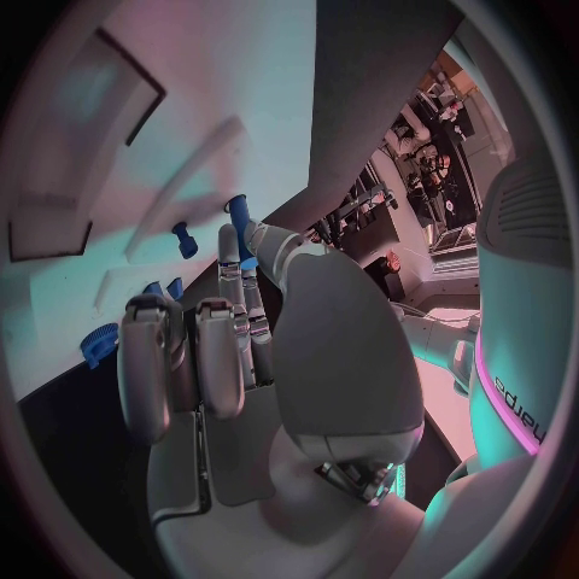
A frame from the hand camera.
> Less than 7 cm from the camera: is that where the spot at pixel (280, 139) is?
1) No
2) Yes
1
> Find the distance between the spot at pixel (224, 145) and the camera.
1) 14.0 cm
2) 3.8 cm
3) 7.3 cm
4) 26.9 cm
3
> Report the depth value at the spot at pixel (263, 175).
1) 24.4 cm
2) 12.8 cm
2
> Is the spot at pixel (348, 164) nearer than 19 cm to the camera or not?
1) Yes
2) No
2
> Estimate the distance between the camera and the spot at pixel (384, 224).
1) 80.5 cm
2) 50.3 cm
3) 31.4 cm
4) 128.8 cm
4
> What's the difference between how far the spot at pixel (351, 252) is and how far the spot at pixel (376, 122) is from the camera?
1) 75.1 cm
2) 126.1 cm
2
